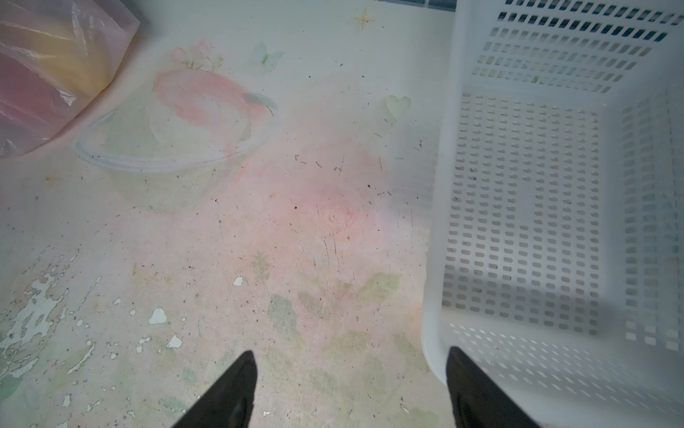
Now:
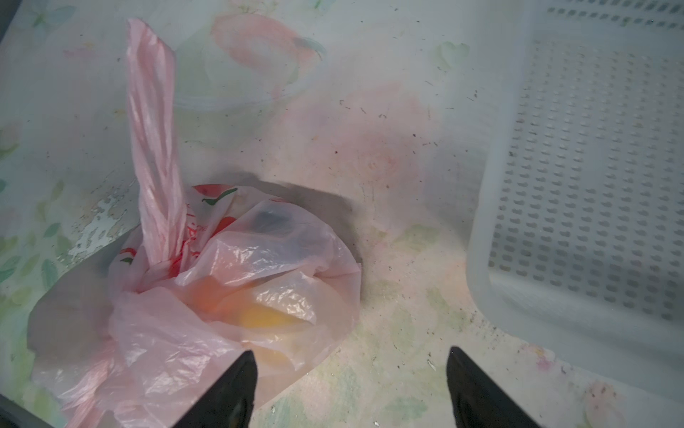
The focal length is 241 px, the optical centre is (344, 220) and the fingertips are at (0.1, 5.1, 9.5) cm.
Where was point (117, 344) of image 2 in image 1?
out of view
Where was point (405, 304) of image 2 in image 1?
[374, 353]
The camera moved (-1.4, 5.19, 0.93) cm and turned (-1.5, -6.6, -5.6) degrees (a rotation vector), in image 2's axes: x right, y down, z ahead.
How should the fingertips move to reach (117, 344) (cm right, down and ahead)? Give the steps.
Match in image 1: out of view, so can't triangulate
Estimated depth ≈ 16.6 cm
Right of the camera ≈ -15.7 cm
Down from the camera ≈ 7.9 cm
Offset = (right, down, depth) - fingertips = (-15.7, 7.9, 16.6) - (0.1, 5.1, 9.5) = (-15.8, 2.8, 7.1) cm
Between the fingers? no
